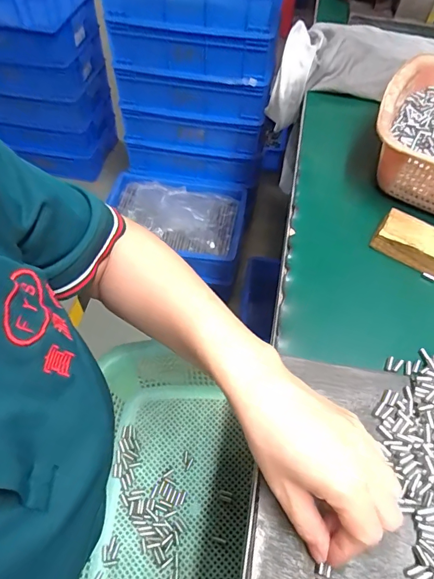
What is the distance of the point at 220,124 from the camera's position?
109.5 centimetres

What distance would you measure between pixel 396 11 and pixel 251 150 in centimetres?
49.1

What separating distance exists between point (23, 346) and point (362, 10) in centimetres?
77.2

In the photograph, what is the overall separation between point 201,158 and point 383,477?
3.508 ft

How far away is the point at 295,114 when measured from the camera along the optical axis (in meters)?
0.61

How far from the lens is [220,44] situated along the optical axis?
950 millimetres

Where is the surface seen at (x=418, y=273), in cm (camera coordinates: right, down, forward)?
(19.6, -1.3, 39.9)

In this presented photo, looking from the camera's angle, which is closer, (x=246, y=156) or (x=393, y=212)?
(x=393, y=212)

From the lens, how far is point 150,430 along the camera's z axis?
16.93 inches

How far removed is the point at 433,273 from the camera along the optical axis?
0.39m

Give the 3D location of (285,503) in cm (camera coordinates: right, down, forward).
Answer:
(4.2, 13.1, 23.5)

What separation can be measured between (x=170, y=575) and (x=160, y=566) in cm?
1.1

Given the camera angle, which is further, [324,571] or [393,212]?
[393,212]

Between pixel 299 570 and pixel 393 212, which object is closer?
pixel 299 570

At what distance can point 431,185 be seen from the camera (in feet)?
1.35

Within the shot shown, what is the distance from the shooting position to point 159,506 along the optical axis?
1.266ft

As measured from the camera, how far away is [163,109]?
109.0 centimetres

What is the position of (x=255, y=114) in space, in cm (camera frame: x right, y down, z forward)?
(9.7, -43.0, 107.1)

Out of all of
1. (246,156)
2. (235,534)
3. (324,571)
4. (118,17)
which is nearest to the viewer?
(324,571)

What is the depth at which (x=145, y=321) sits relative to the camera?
32.2cm

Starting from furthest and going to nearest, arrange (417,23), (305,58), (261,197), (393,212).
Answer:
1. (261,197)
2. (417,23)
3. (305,58)
4. (393,212)

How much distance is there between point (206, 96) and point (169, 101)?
0.311 ft

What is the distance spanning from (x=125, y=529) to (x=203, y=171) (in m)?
1.01
